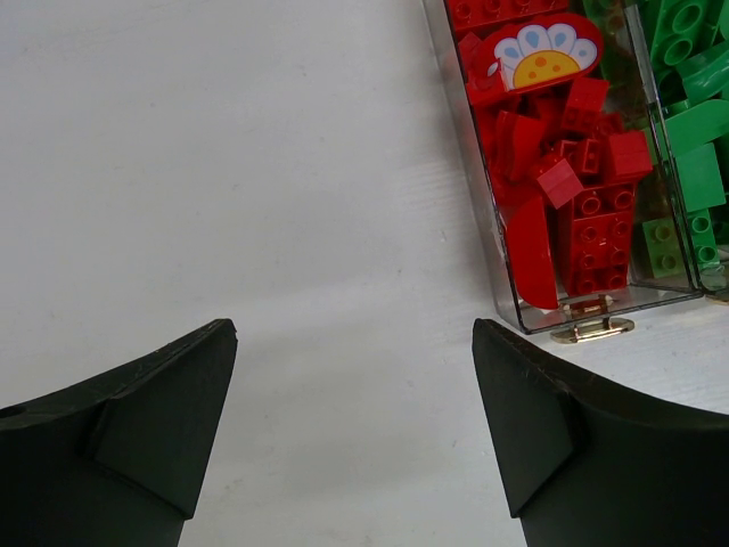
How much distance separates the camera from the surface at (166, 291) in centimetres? It's roughly 28.9 cm from the lens.
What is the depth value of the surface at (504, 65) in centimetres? 22.5 cm from the camera.
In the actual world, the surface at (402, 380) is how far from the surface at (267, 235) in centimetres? ~12.3 cm
